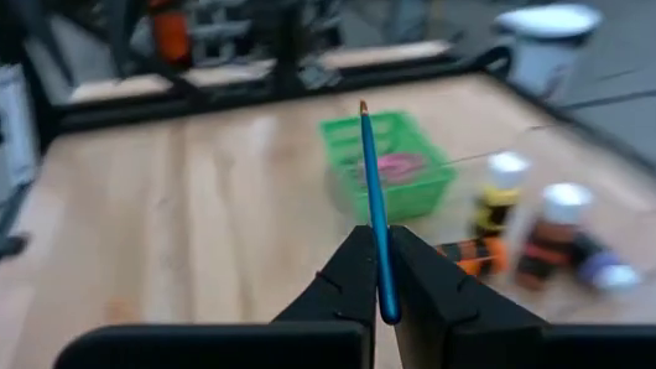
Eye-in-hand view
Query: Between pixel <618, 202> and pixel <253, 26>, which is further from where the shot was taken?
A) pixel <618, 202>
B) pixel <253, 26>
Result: B) pixel <253, 26>
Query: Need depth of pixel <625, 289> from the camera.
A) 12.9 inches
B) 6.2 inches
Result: A) 12.9 inches
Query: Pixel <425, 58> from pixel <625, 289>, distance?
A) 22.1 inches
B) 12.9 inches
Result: A) 22.1 inches
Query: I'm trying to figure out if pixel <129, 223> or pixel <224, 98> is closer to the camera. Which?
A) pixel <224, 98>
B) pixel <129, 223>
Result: B) pixel <129, 223>
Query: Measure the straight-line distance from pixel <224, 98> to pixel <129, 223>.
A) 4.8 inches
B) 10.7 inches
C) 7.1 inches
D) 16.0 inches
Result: B) 10.7 inches
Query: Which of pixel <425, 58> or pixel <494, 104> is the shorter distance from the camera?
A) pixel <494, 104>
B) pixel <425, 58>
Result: A) pixel <494, 104>
